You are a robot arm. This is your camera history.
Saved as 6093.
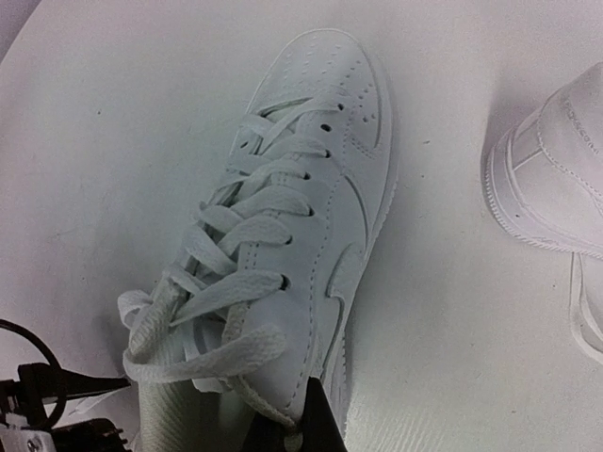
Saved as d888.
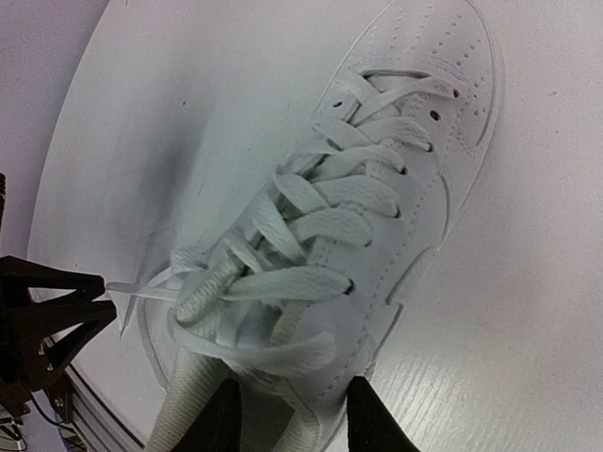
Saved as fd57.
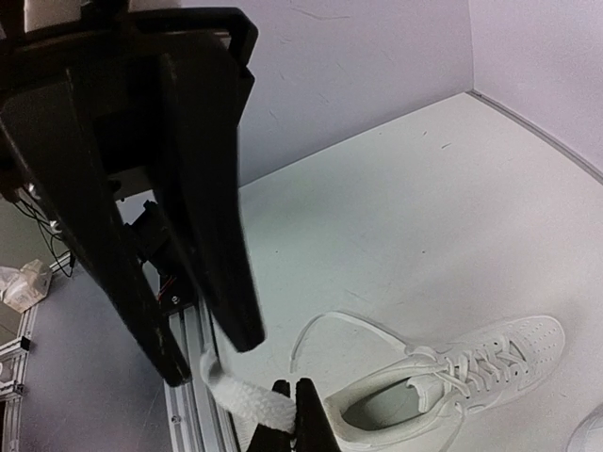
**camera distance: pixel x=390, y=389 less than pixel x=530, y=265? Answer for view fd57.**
yes

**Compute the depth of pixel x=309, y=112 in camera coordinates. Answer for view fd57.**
Looks like 25.7 inches.

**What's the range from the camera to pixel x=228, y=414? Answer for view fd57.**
Its depth is about 14.6 inches.

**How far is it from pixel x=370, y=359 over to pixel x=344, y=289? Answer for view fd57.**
Straight line: 4.4 inches.

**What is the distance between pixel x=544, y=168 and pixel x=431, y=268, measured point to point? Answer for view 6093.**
It's about 3.6 inches.

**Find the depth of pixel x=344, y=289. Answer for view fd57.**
Around 17.6 inches.

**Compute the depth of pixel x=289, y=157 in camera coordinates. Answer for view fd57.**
About 27.9 inches.

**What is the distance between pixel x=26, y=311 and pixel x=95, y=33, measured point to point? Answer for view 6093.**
Estimated: 12.3 inches.

